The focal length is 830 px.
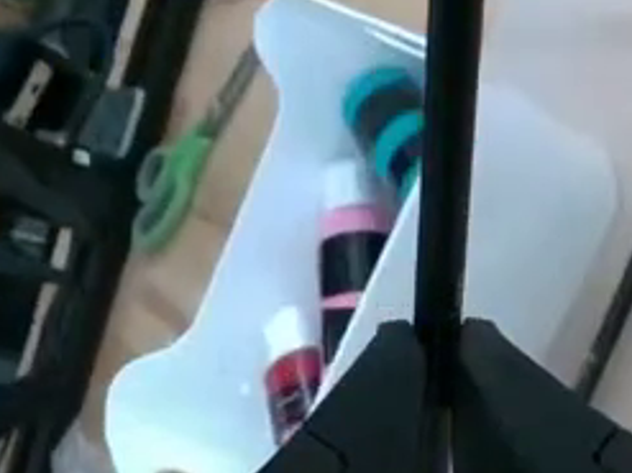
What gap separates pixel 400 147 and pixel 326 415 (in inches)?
9.23

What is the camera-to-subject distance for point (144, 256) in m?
0.586

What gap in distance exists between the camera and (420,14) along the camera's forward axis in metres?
0.377

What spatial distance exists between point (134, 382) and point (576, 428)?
0.985ft

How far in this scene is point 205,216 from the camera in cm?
51.6

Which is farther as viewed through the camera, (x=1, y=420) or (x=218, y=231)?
(x=1, y=420)

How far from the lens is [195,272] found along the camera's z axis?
50.8cm

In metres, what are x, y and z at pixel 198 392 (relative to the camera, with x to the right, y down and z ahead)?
(-0.049, 0.066, 0.360)

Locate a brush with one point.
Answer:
(451, 54)

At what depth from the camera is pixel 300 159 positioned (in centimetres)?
34.5

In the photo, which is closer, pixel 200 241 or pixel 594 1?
pixel 594 1

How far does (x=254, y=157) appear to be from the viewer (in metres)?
0.481

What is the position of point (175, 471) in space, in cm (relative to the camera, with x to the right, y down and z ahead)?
(-5.6, 9.4, 33.9)

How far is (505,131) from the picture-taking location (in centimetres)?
22.4

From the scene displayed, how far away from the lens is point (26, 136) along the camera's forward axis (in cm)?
44.0

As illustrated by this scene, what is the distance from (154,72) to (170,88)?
0.049 feet

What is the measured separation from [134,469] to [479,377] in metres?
0.272

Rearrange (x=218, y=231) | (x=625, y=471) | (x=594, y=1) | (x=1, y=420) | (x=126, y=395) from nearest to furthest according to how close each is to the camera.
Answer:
(x=625, y=471), (x=594, y=1), (x=126, y=395), (x=218, y=231), (x=1, y=420)
